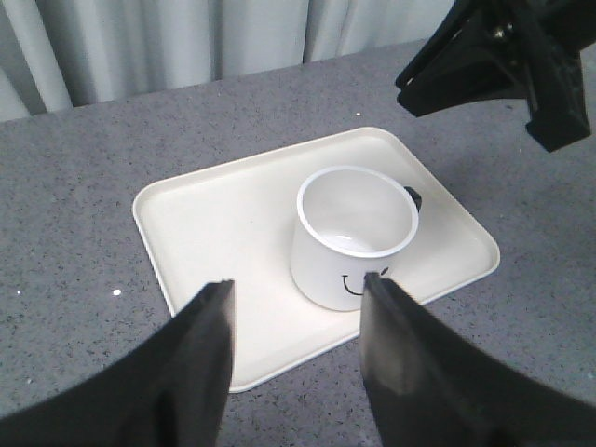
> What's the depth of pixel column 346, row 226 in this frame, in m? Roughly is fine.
Roughly 0.42 m
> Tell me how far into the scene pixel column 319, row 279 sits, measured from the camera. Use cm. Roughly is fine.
Roughly 35 cm
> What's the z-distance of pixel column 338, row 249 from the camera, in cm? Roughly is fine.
Roughly 32 cm
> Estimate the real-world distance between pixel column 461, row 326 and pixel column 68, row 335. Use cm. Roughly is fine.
Roughly 32 cm
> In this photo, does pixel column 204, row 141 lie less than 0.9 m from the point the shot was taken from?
Yes
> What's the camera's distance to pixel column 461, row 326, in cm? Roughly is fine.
Roughly 39 cm
